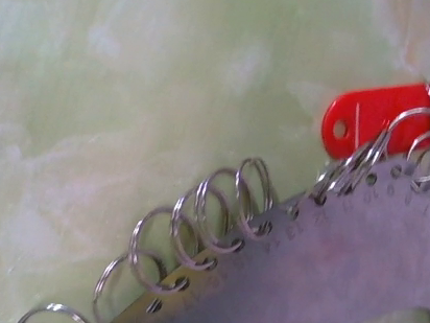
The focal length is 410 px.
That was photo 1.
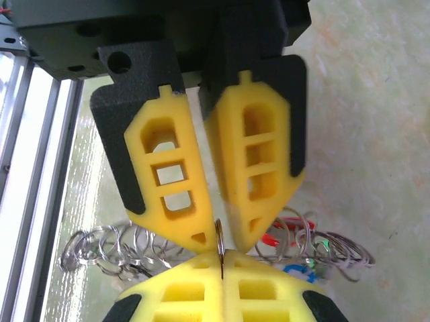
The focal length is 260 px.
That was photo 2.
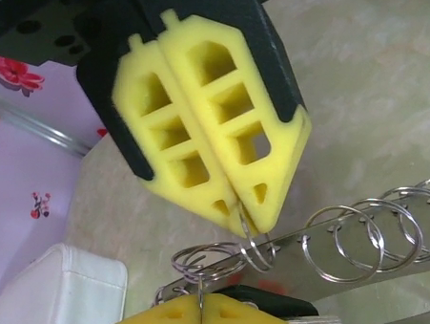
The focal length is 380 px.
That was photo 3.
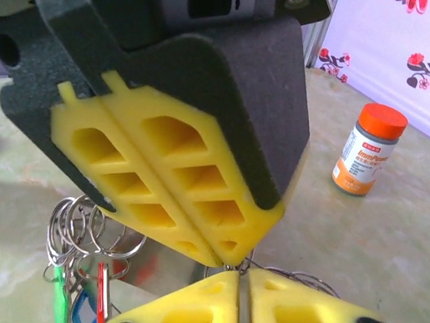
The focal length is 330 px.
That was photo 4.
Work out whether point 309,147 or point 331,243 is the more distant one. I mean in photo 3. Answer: Point 309,147
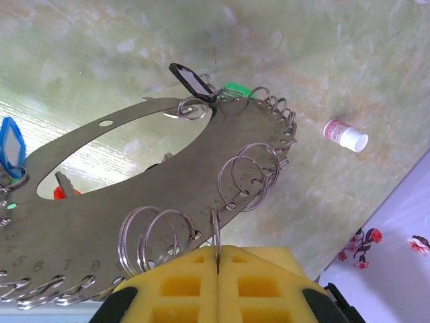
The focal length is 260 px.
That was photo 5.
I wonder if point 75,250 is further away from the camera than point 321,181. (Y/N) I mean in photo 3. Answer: Y
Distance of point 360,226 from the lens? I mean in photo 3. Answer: 108 mm
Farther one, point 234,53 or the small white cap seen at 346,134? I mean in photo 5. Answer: The small white cap seen at 346,134
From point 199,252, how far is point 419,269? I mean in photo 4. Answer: 333 mm
